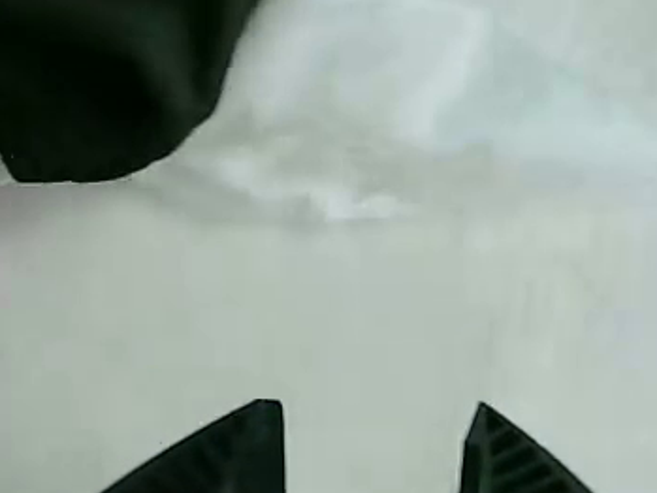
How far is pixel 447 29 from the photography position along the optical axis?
21.9cm

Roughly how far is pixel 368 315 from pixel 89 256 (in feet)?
0.238

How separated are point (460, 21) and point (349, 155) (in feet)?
0.143

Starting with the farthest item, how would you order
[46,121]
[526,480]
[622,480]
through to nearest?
[622,480], [46,121], [526,480]

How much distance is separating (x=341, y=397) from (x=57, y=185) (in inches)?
3.55

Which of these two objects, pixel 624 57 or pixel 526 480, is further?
pixel 624 57

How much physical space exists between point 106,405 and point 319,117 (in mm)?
92

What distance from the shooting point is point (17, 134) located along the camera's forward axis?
7.64 inches

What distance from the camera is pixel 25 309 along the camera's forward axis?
21.3 centimetres

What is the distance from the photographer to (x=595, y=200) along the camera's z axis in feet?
0.742

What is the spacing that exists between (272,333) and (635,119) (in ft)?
0.363

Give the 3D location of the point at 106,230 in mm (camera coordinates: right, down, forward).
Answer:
(-56, -4, 214)

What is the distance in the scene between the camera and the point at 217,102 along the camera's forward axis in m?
0.201

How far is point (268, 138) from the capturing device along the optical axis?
21.7 cm

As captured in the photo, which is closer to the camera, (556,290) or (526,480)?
(526,480)

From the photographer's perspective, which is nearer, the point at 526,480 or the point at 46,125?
the point at 526,480

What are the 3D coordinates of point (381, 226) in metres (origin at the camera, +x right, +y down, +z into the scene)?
(0.014, -0.005, 0.221)

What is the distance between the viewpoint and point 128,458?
0.218 m

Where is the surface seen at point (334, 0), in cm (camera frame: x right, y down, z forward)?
(0.1, -6.1, 21.6)

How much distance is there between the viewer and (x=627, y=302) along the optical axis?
229mm

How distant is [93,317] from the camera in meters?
0.215

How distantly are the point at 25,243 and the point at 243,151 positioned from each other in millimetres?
59

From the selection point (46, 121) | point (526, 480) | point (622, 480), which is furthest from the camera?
point (622, 480)
